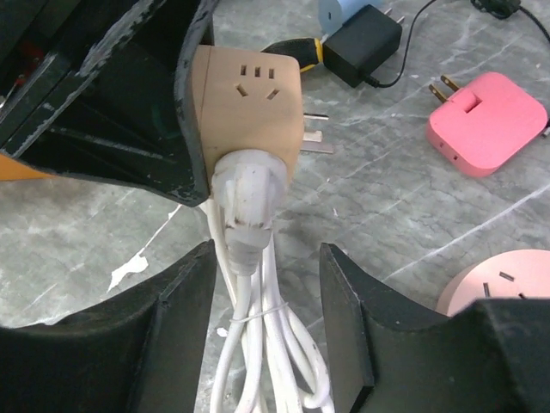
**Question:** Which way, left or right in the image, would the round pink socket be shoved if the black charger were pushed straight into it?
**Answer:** Right.

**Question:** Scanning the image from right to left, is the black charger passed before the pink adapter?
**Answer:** No.

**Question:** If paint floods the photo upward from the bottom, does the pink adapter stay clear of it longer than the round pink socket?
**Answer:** Yes.

